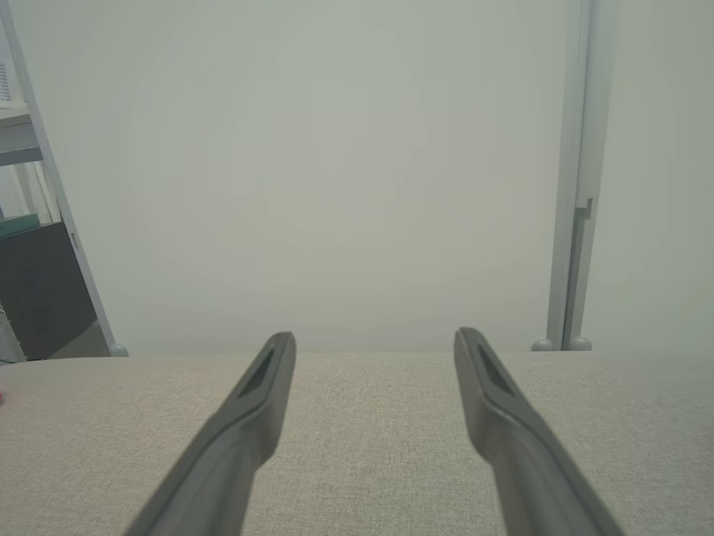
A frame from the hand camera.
Depth of point <80, 239> from the viewer?
Answer:
Approx. 86.8 cm.
Say the depth of point <683, 67>.
Answer:
Approx. 59.0 cm.
Please verify whether the lens is less than 13 cm from point <562, 494>.
Answer:
Yes.
Report the depth value at point <642, 122>.
Answer:
Approx. 62.1 cm.
please estimate depth for point <695, 408>
Answer:
Approx. 32.3 cm.
Please report the distance between the lens and point <109, 454>.
Answer:
Approx. 33.4 cm.
distance from camera to point <514, 289>?
Answer:
Approx. 73.0 cm.
Compute the norm of the vector from point <514, 289> to point <642, 122>.
Answer:
Approx. 32.7 cm.
